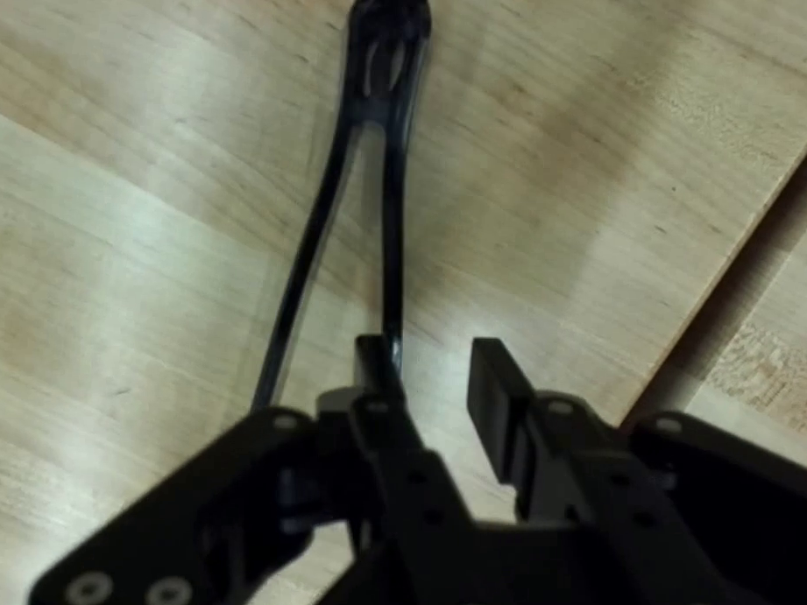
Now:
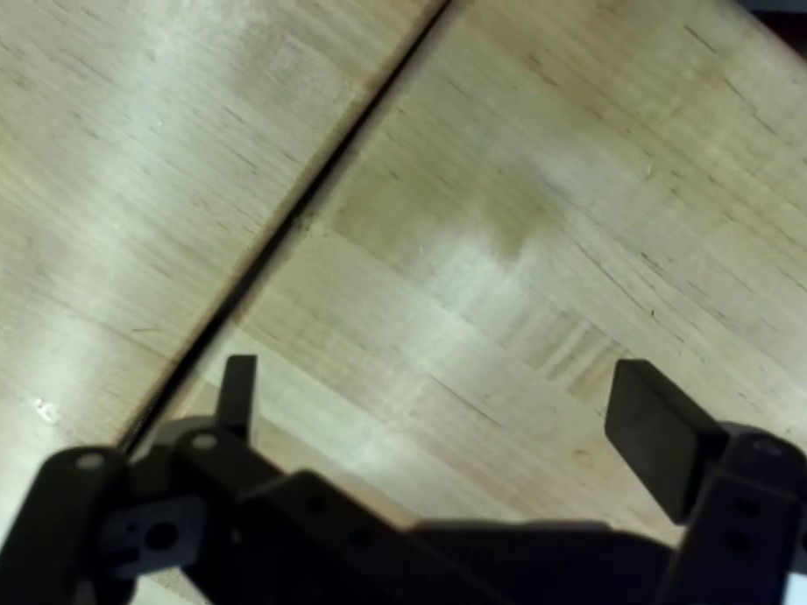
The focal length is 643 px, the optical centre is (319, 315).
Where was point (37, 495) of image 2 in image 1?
on the gripper
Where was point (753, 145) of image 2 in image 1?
out of view
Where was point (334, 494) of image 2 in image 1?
on the gripper
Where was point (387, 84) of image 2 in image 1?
out of view
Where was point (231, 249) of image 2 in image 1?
out of view
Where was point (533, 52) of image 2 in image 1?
out of view
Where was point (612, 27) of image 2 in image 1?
out of view
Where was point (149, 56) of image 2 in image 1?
out of view
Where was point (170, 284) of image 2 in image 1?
out of view
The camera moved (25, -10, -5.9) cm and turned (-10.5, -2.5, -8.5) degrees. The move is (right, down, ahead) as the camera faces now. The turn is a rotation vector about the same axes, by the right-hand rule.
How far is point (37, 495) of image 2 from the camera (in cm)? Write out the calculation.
In image 1: it moves with the camera, so can't triangulate
Depth by eye ≈ 9.8 cm
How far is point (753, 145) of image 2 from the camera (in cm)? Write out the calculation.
In image 1: out of view, so can't triangulate
Depth by eye ≈ 20.3 cm
